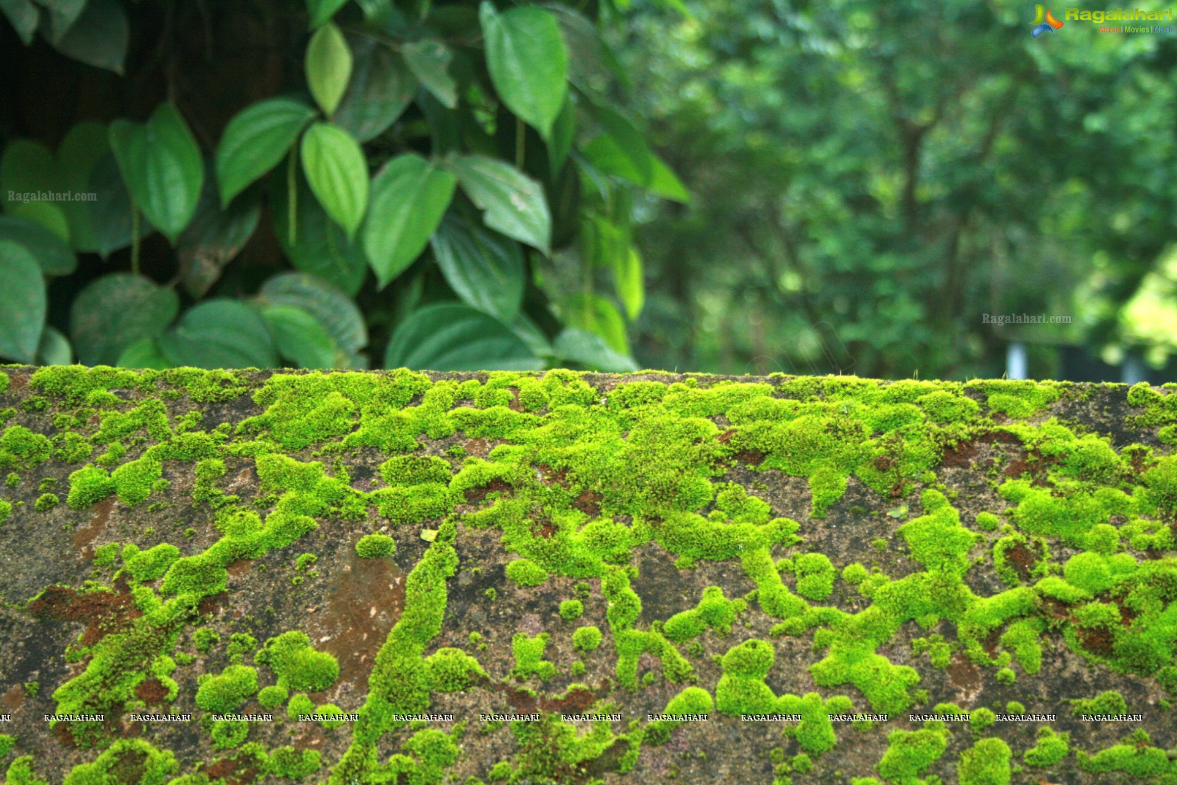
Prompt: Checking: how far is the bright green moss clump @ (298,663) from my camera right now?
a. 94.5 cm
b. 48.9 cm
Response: b. 48.9 cm

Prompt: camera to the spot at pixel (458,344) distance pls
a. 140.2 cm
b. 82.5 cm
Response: b. 82.5 cm

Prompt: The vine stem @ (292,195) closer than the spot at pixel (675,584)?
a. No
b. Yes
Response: a. No

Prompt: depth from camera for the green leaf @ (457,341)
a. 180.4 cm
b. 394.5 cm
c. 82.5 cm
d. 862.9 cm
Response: c. 82.5 cm

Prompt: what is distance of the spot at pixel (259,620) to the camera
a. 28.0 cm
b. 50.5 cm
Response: b. 50.5 cm

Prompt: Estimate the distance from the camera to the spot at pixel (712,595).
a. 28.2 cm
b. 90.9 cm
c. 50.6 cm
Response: c. 50.6 cm

